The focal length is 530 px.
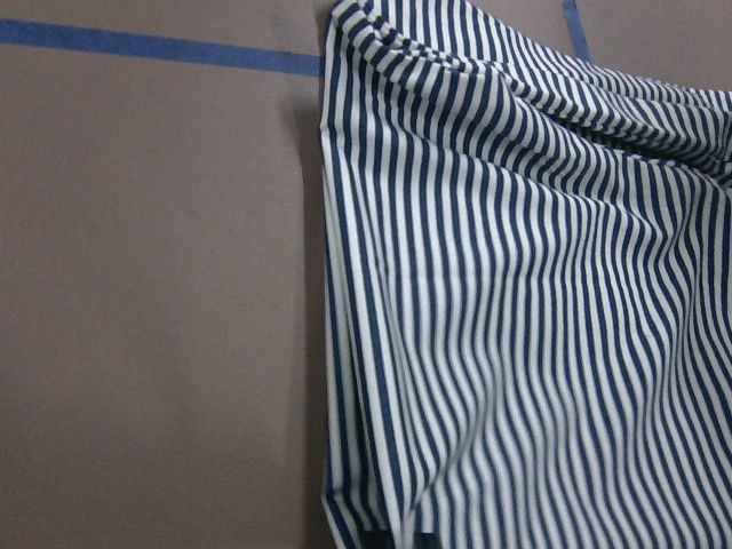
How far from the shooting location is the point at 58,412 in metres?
0.17

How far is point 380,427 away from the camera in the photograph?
7.41 inches

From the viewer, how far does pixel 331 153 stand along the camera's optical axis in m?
0.22

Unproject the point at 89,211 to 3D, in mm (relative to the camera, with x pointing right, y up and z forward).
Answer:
(-98, 24, 189)

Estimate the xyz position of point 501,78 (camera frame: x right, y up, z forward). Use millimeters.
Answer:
(61, 90, 241)

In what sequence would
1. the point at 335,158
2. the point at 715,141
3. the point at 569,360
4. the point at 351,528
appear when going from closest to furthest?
the point at 351,528 → the point at 335,158 → the point at 569,360 → the point at 715,141

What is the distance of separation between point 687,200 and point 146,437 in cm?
28.7

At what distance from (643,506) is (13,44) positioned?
12.66 inches

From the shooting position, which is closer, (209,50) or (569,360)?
(209,50)

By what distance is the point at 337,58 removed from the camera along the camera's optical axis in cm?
22.7

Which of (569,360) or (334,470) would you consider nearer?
(334,470)

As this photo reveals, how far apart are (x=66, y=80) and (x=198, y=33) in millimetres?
55

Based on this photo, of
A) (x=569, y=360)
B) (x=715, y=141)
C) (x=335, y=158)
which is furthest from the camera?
(x=715, y=141)

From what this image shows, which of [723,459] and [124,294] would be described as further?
[723,459]

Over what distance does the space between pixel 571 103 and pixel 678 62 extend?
0.390 feet

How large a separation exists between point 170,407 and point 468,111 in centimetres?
17.3

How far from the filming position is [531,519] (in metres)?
0.22

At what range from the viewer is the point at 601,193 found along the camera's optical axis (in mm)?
270

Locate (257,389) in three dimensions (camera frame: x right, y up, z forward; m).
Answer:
(-0.039, -0.040, 0.190)

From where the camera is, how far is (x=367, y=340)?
0.20 meters

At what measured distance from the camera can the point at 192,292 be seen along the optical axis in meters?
0.20

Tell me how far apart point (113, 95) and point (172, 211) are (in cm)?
5.0

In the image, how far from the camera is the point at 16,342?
170 mm
